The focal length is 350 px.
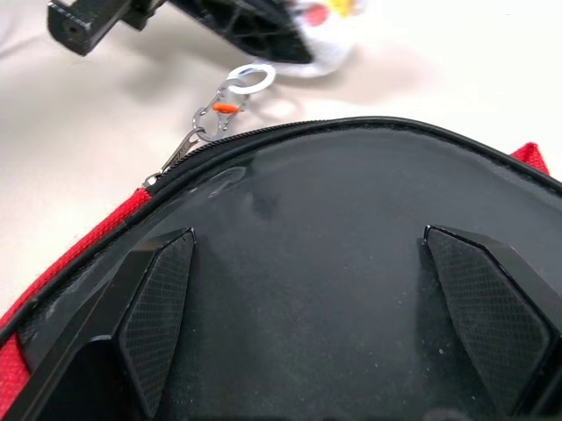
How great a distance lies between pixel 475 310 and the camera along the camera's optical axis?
0.076 metres

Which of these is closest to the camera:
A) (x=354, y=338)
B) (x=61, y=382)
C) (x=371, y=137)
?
(x=61, y=382)

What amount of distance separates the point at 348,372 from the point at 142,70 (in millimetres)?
148

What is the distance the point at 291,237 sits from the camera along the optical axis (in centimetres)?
10.7

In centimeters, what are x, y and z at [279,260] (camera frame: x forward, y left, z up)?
(10.3, -0.1, -1.5)

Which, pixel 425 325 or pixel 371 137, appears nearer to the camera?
pixel 425 325

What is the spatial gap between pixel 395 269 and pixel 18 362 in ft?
0.327

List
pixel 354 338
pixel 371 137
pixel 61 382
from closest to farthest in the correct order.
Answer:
pixel 61 382
pixel 354 338
pixel 371 137

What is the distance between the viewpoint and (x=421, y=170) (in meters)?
0.120

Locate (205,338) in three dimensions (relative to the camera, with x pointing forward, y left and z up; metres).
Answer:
(0.088, 0.018, -0.033)

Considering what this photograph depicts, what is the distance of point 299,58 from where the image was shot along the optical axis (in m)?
0.145

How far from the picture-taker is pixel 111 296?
64mm

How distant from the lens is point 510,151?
0.496ft

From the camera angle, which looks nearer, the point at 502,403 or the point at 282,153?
the point at 502,403

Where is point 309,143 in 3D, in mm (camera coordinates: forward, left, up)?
(123, -12, 24)

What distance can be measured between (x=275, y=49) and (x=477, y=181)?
92 millimetres

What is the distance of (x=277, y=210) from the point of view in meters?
0.111

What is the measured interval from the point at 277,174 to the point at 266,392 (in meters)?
0.065

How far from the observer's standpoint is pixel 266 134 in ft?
0.398

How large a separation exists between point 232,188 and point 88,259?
0.047m

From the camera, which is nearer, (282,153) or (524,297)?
(524,297)

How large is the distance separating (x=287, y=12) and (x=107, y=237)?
100 mm

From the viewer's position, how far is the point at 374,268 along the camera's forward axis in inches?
3.96
